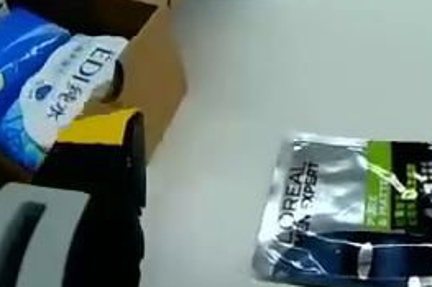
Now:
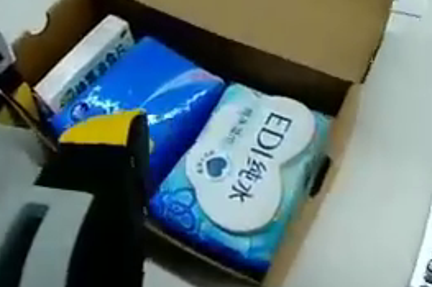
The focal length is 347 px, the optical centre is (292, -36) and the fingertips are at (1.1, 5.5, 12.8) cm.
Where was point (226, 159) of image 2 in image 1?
[52, 86]
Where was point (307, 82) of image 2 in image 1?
[128, 17]
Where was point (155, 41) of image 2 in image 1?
[23, 10]
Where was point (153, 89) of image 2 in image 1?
[13, 40]
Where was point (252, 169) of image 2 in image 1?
[69, 92]
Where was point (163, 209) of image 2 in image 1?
[1, 136]
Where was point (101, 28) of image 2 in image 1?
out of view
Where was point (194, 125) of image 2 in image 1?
[37, 65]
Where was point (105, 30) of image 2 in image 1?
out of view
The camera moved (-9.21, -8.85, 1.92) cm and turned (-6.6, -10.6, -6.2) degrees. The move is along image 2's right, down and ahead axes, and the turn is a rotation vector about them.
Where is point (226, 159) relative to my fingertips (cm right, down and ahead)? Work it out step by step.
In image 1: (52, 86)
Lens distortion: large, but it mostly cancels out here
Without the rotation = (52, 86) rotated by (6.6, 10.6, 6.2) degrees = (134, 13)
Disparity in y = 13 - 159 = -146 px
Pixels from centre = 13 - (-36) = 49 px
Depth = (focal length × move down - pixels from centre × move ahead) / disparity = (347 × (-8.85) - 49 × 1.92) / (-146) = (-3070.95 - 94.08) / (-146) = -3165.03 / (-146) = 21.7 cm
Right of the camera ≈ -4.7 cm
Down from the camera ≈ 14.1 cm
Offset = (right, down, depth) - fingertips = (-4.7, 14.1, 21.7) - (1.1, 5.5, 12.8) = (-5.8, 8.6, 8.9) cm
Between the fingers? no
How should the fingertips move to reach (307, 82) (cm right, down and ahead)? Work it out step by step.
In image 1: (128, 17)
Lens distortion: large, but it mostly cancels out here
Without the rotation = (128, 17) rotated by (6.6, 10.6, 6.2) degrees = (200, -39)
Disparity in y = -39 - 82 = -121 px
Pixels from centre = -39 - (-36) = -3 px
Depth = (focal length × move down - pixels from centre × move ahead) / disparity = (347 × (-8.85) - (-3) × 1.92) / (-121) = (-3070.95 - (-5.76)) / (-121) = -3065.19 / (-121) = 25.3 cm
Right of the camera ≈ 1.2 cm
Down from the camera ≈ 9.1 cm
Offset = (right, down, depth) - fingertips = (1.2, 9.1, 25.3) - (1.1, 5.5, 12.8) = (0.1, 3.6, 12.5) cm
Between the fingers? no
